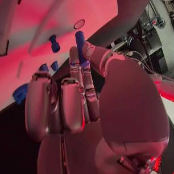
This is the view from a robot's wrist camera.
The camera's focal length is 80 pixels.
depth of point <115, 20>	19 centimetres
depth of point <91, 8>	10 centimetres
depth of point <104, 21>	17 centimetres
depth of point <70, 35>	14 centimetres
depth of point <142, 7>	18 centimetres
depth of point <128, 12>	18 centimetres
